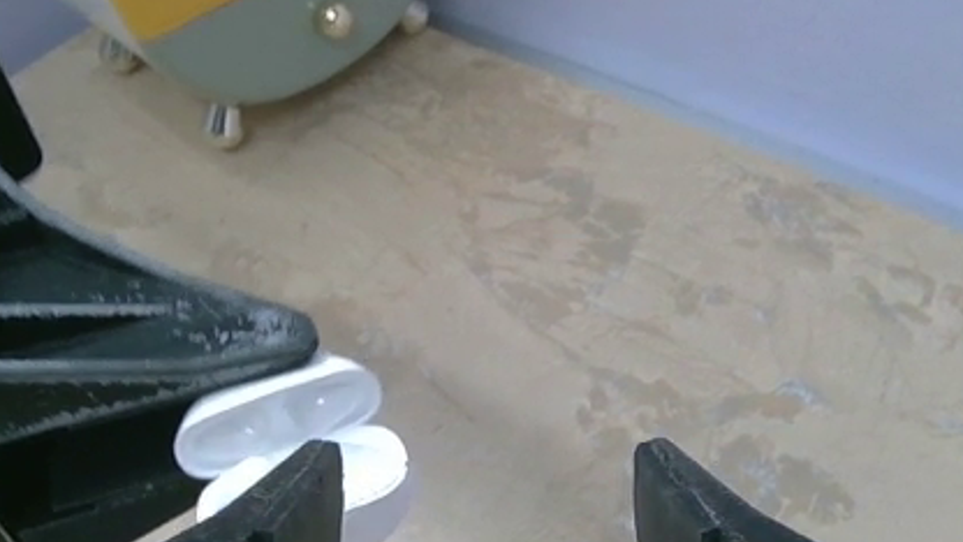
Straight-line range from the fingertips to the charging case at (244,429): 7 centimetres.
